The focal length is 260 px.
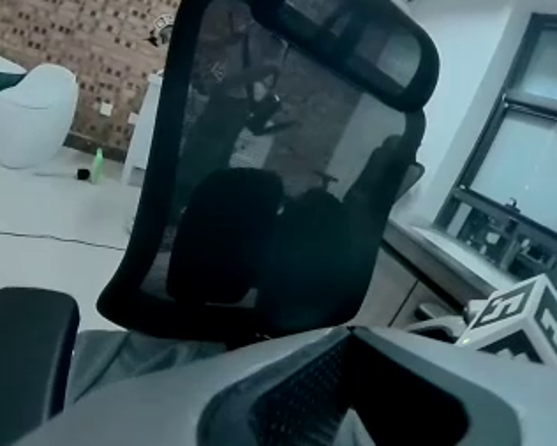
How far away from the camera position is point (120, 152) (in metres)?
2.240

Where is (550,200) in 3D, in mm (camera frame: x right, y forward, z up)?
(1661, 1100, 116)

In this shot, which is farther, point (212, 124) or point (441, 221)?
point (441, 221)

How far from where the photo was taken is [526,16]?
3.733 ft

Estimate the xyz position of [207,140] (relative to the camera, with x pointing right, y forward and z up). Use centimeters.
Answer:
(-10.7, 38.8, 11.8)

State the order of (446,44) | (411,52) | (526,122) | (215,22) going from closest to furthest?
1. (215,22)
2. (411,52)
3. (526,122)
4. (446,44)

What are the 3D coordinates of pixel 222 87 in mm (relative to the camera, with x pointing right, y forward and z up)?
(-87, 365, 191)

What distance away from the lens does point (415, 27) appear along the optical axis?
369 mm

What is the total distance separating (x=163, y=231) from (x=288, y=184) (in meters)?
0.212

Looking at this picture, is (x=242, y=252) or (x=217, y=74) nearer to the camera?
(x=217, y=74)

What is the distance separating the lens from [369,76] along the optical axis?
0.411m

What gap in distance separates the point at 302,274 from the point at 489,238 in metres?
1.718

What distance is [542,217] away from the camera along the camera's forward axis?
114.4 cm

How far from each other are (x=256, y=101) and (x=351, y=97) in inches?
6.70

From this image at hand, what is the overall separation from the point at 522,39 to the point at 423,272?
225.3cm

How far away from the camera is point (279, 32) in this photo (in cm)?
34.8

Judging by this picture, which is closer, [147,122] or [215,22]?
[215,22]

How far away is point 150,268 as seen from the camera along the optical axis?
0.429 metres

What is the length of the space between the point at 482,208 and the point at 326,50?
5.818ft

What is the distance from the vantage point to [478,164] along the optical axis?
1598 millimetres

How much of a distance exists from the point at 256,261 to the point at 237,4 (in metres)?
0.406

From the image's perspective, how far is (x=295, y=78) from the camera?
0.392 m

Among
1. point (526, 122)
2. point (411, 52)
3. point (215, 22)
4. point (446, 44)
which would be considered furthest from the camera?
point (446, 44)
